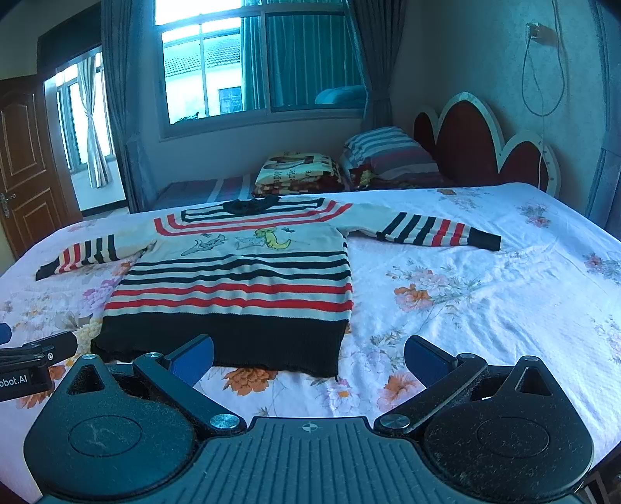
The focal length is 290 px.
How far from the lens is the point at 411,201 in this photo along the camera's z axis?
2.491ft

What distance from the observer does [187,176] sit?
2027mm

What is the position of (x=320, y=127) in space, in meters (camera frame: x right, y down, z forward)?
(0.077, -1.072, 2.002)

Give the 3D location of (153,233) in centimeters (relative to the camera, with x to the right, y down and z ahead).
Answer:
(-40.5, -9.3, 66.3)

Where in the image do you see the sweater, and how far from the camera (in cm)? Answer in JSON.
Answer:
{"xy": [456, 234], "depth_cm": 57.4}

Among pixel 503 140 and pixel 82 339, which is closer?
pixel 82 339

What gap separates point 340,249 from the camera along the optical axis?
21.62 inches

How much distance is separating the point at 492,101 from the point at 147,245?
176.4 cm

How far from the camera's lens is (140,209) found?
1930mm

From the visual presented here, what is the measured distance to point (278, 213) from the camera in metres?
0.71

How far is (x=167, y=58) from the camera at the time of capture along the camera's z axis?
1.62 metres

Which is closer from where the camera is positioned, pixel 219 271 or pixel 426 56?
pixel 219 271

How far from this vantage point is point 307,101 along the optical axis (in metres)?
2.02

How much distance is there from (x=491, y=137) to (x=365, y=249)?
1270 mm

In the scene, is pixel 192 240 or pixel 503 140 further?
pixel 503 140

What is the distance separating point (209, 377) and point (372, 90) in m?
2.20

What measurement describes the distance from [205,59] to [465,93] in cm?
190.0

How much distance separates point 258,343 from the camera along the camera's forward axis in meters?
0.36
